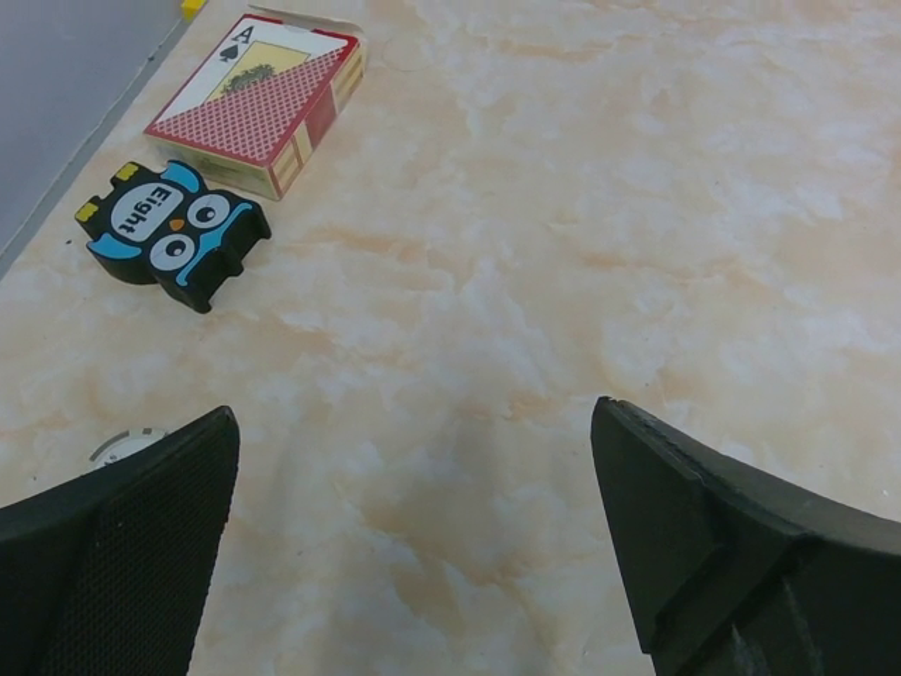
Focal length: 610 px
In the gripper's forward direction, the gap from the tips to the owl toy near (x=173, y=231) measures 4.2 in.
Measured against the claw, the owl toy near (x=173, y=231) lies left.
